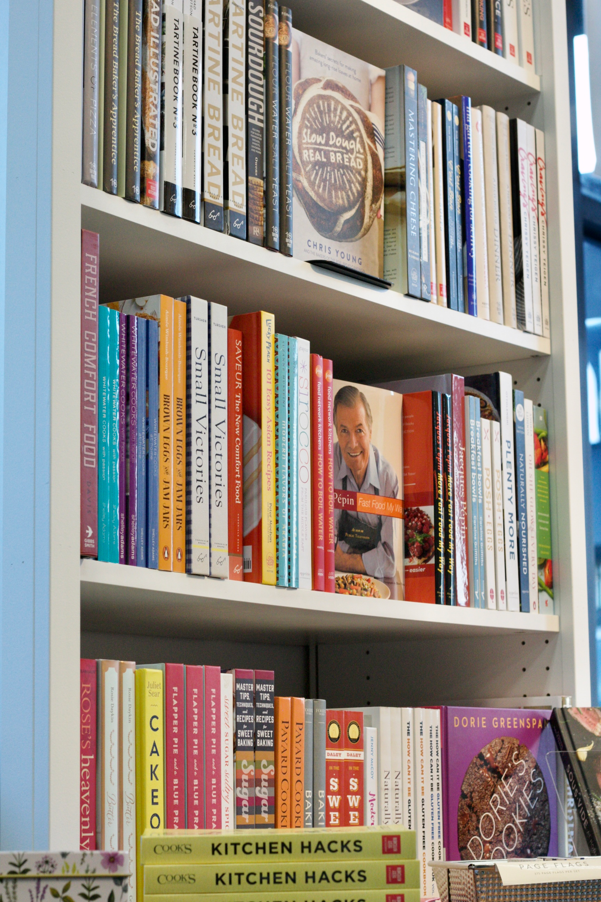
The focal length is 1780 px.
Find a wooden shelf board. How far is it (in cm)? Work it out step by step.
Pixel: (271, 610)
Edge pixels: (84, 596), (556, 629)
Span in pixels = √((556 − 84)² + (629 − 596)²) = 473 px
Physical span ≈ 55.0 cm
Distance from the camera = focal length × physical span ÷ span in pixels = 1780 × 55.0 ÷ 473 = 207.0 cm
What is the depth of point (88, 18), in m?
1.829
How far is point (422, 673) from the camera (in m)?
2.463
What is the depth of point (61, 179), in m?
1.772
